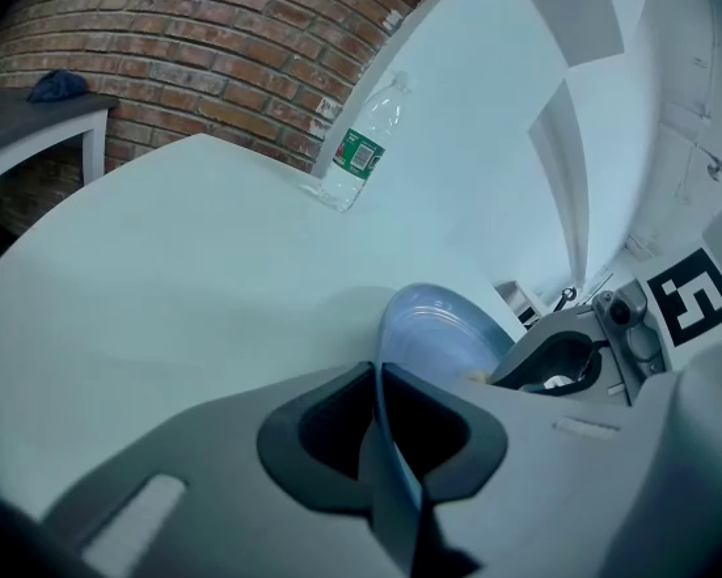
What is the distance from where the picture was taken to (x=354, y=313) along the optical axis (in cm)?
17.0

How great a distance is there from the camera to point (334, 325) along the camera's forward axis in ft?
0.49

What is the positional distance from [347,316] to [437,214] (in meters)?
0.48

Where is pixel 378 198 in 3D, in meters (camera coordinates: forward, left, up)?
(0.438, -0.039, 0.215)

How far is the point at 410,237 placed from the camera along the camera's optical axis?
0.41m

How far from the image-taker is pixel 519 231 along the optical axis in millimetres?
969

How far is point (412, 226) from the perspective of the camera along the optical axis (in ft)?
1.64

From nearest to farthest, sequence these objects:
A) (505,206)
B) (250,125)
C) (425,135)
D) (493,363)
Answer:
(493,363)
(425,135)
(250,125)
(505,206)

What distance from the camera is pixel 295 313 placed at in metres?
0.14

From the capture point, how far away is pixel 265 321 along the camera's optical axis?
0.12 meters

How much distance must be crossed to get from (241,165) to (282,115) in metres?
0.30

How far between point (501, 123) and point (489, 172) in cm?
13.9

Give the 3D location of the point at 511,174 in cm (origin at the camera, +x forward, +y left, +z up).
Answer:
(66.0, -67.8, 50.6)

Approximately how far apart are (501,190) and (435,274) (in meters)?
0.76

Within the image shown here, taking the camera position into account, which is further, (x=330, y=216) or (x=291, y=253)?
(x=330, y=216)

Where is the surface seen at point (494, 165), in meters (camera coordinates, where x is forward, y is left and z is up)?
(0.423, -0.376, 0.344)

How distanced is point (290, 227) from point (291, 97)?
0.45 metres

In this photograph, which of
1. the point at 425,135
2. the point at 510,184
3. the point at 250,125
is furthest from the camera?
the point at 510,184

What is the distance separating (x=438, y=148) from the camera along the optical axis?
37.0 centimetres

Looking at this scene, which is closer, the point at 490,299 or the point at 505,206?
the point at 490,299

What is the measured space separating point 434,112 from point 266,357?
0.50 meters

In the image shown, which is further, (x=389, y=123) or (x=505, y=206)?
(x=505, y=206)

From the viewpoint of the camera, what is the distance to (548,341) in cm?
12.0
